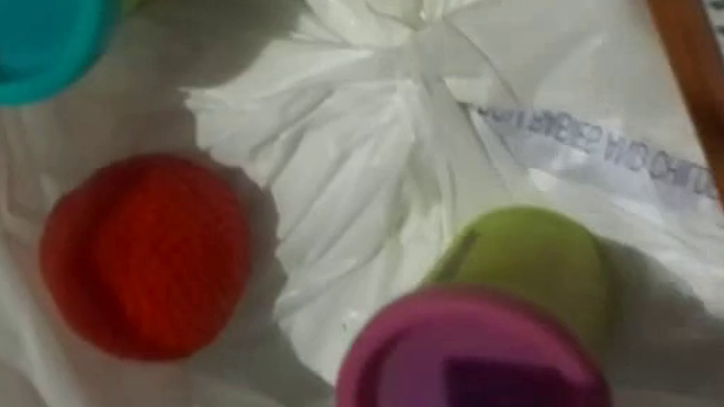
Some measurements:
Of the right or left border of the picture, which does the red strawberry toy sit nearer to?
(A) left (B) right

A

Suppose the planner flips the frame vertically. Which side, left or right, holds the red strawberry toy?
(A) left (B) right

A

